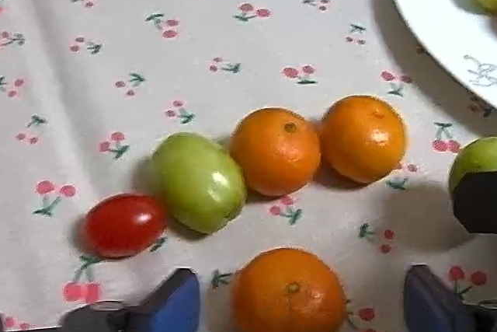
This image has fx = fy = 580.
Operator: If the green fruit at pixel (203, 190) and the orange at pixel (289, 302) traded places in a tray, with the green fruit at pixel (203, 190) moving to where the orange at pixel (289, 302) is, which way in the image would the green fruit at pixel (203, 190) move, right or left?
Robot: right
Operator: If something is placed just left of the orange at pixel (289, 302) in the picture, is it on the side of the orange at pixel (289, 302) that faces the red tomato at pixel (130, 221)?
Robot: yes
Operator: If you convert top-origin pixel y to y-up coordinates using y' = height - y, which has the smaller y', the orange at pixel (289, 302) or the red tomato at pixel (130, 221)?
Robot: the orange
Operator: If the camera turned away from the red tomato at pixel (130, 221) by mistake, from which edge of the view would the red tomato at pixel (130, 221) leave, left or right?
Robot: left
